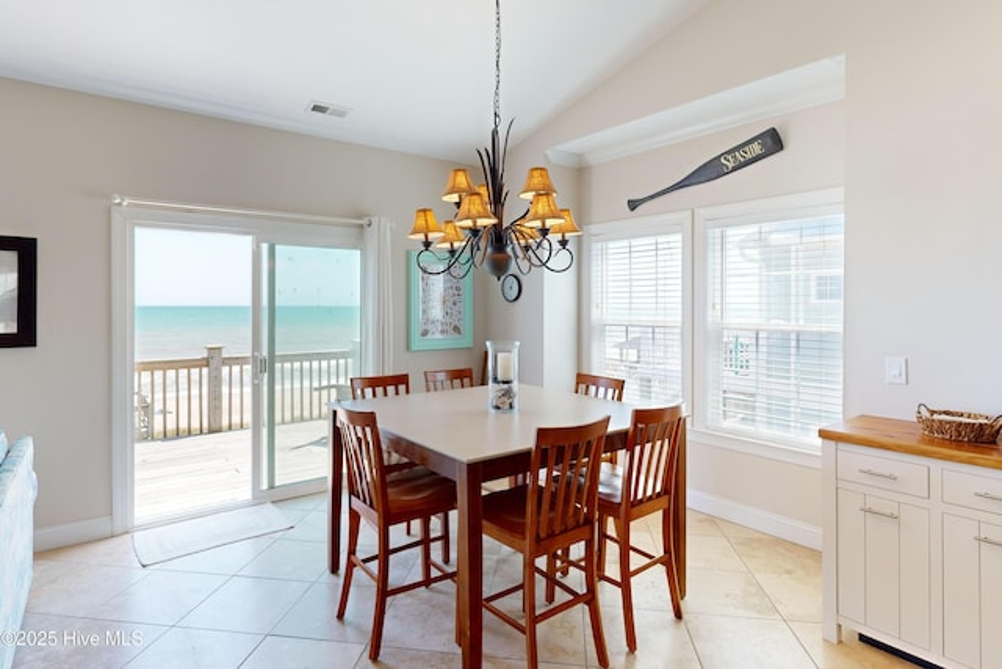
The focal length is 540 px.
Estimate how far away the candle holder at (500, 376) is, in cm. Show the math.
Endpoints: (502, 340), (502, 411)
Real size ≈ 37.8 cm
Size in the image = 411 - 340 = 71 px
Depth = focal length * real size / size in the image = 540 * 37.8 / 71 = 287.5 cm
